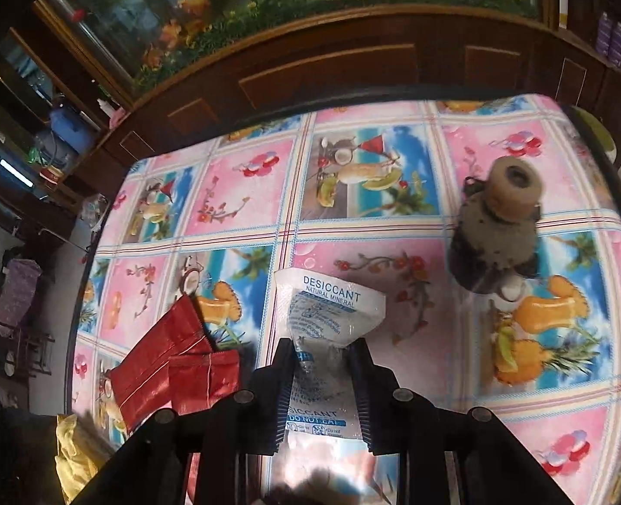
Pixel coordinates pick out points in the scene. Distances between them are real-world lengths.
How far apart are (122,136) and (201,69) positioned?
561mm

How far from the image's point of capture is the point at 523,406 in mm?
120

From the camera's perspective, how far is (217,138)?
1.229 ft

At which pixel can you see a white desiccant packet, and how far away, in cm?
(325,312), 11.4 cm

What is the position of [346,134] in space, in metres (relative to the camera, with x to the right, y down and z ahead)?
(0.040, -0.136, 0.283)

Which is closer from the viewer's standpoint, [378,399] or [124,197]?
[378,399]

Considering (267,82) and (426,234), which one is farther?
(267,82)

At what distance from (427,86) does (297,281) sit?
335 mm

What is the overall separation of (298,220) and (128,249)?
0.902ft

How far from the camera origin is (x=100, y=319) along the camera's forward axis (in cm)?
29.7

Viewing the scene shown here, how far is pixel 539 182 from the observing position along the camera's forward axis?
10.0 cm

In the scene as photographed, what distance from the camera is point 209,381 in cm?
18.2

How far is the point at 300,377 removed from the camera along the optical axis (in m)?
0.110

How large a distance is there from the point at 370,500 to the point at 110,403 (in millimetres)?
335

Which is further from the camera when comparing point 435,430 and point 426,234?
point 426,234

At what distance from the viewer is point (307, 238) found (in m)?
0.239

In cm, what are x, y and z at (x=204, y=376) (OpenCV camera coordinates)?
(-8.7, 9.8, 18.7)

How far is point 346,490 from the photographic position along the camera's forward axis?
0.443ft
